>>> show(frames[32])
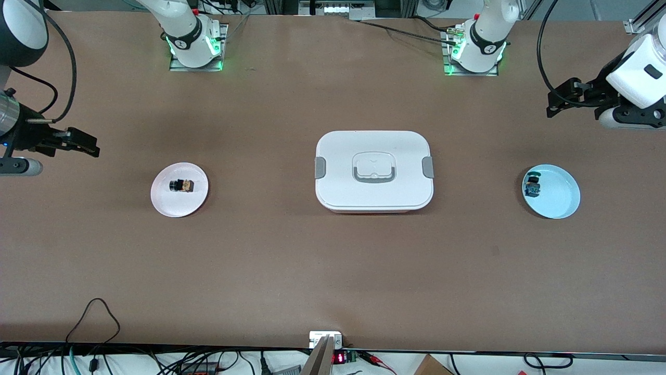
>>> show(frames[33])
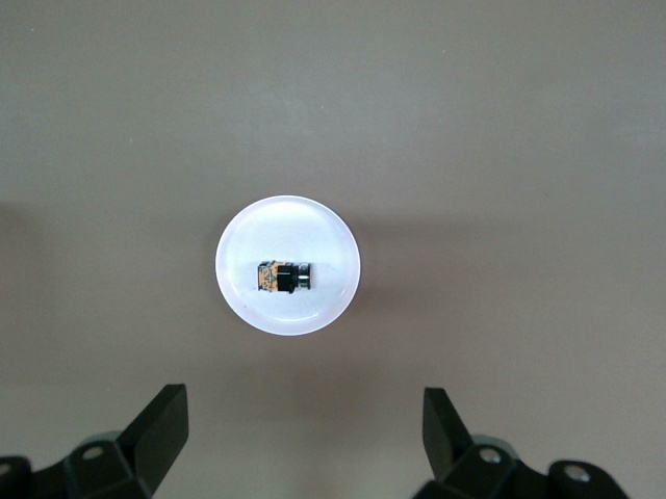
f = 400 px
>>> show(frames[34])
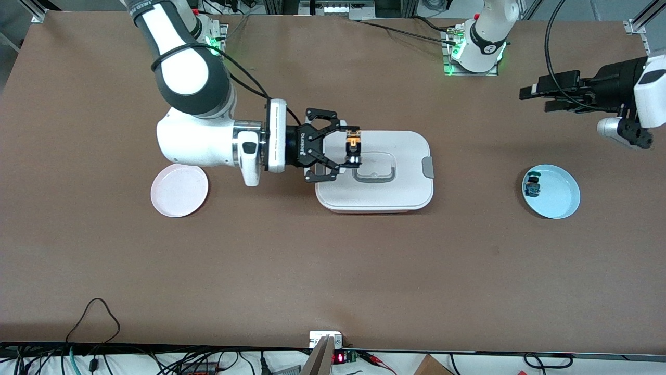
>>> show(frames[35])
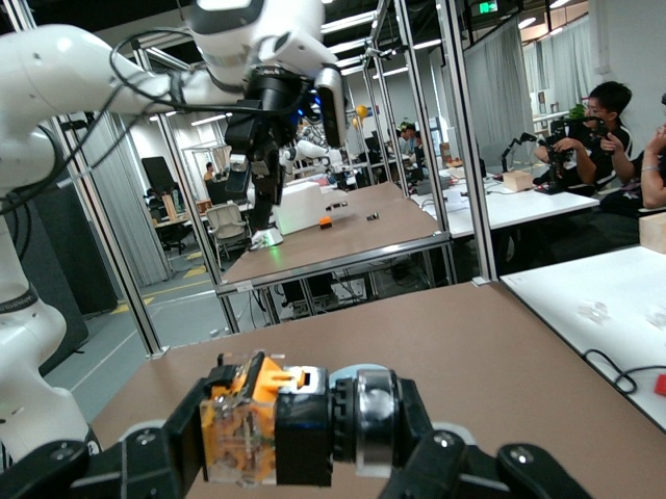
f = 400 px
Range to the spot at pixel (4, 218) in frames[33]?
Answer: About 51.4 centimeters.
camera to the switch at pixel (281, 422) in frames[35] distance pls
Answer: About 12.5 centimeters.
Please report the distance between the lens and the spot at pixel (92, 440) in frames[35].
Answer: About 72.8 centimeters.
